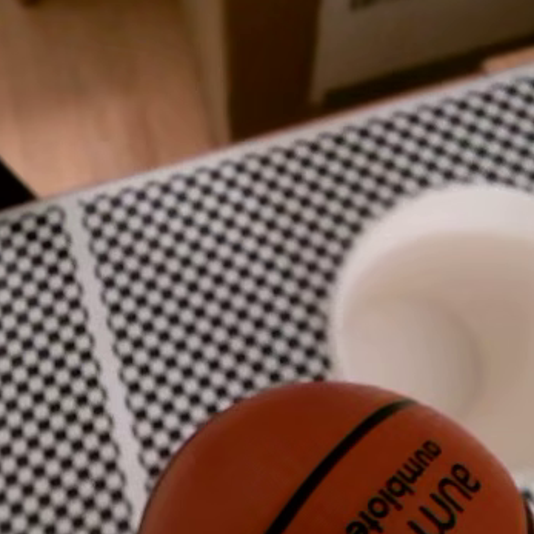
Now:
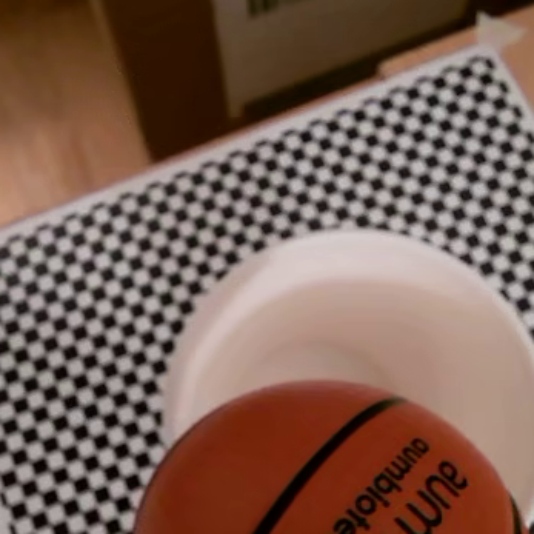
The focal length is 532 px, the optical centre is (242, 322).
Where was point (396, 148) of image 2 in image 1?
[492, 138]
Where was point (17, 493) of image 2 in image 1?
[139, 401]
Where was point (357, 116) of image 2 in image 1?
[463, 106]
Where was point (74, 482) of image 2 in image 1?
[188, 397]
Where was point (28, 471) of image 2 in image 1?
[149, 384]
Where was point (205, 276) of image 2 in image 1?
[314, 233]
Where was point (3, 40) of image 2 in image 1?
[84, 11]
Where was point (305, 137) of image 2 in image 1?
[414, 120]
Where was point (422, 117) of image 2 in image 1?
[518, 113]
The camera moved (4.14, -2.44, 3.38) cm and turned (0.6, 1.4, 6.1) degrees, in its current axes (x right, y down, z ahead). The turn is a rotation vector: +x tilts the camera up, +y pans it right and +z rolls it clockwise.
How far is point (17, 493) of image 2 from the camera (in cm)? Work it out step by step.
In image 1: (139, 401)
Lens distortion: small
Corrected for the turn = (139, 401) rotated by (-0.6, -1.4, -6.1) degrees = (135, 418)
Disparity in x = 135 - 17 = 118 px
Pixels from centre = 135 - 242 = -107 px
Depth = (focal length * move right - pixels from centre * move ahead) / disparity = (532 * 4.14 - (-107) * 3.38) / 118 = (2202.48 - (-361.66)) / 118 = 2564.14 / 118 = 21.7 cm
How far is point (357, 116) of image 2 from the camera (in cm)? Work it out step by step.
In image 1: (463, 106)
Lens distortion: small
Corrected for the turn = (463, 106) rotated by (-0.6, -1.4, -6.1) degrees = (424, 93)
Disparity in x = 424 - 357 = 67 px
Pixels from centre = 424 - 242 = 182 px
Depth = (focal length * move right - pixels from centre * move ahead) / disparity = (532 * 4.14 - 182 * 3.38) / 67 = (2202.48 - 615.16) / 67 = 1587.32 / 67 = 23.7 cm
